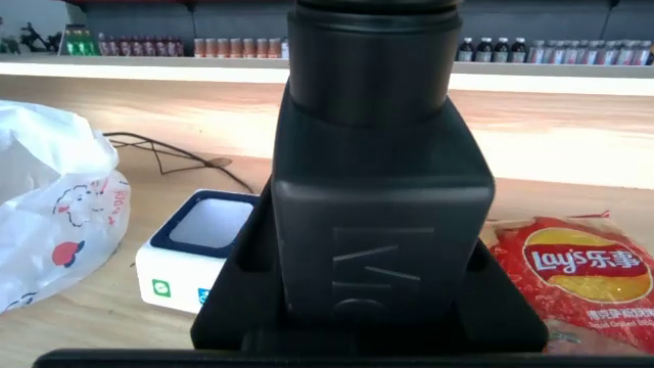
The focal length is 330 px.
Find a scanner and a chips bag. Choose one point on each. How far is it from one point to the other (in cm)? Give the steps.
Scanner: pixel (199, 266), depth: about 27.3 cm
Chips bag: pixel (577, 281), depth: about 23.4 cm
Difference in the image plane: about 28.2 cm
Depth difference = 27.3 - 23.4 = 3.9 cm
Distance = sqrt(difference in the image plane^2 + depth difference^2) = sqrt(28.2^2 + 3.9^2) = 28.5 cm
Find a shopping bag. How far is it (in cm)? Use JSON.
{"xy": [51, 225], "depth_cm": 32.2}
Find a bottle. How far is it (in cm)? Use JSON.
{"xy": [373, 205], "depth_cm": 5.3}
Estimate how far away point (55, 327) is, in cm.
28.7
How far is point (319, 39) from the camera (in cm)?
5.6
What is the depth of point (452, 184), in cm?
5.3
